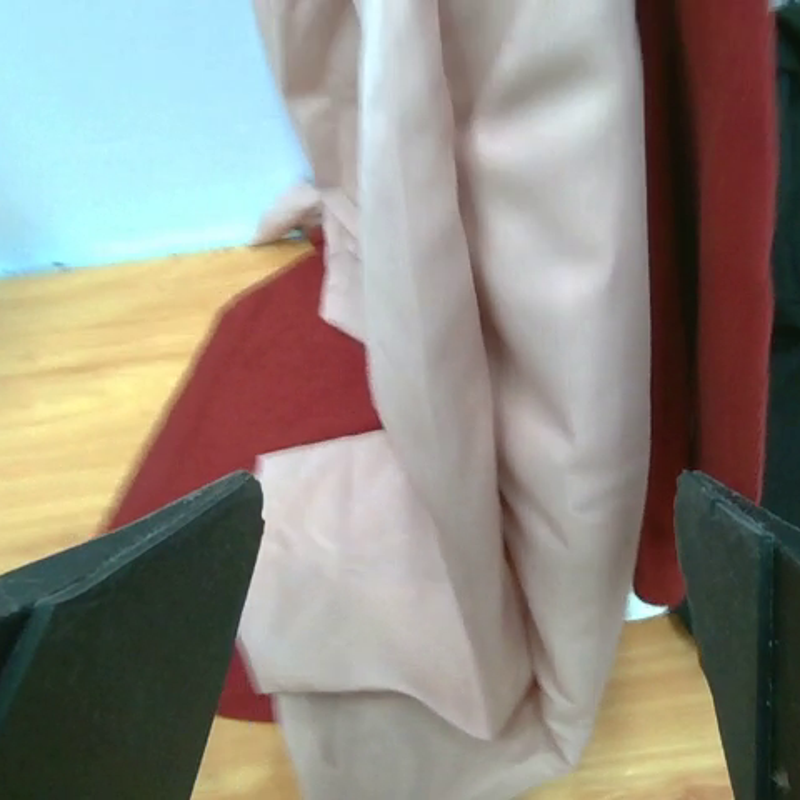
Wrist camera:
**Do we move right or left to line up with the pink garment near (435, 615)?**
left

**how far in front of the tool tip is the pink garment near (435, 615), along the approach
[cm]**
6

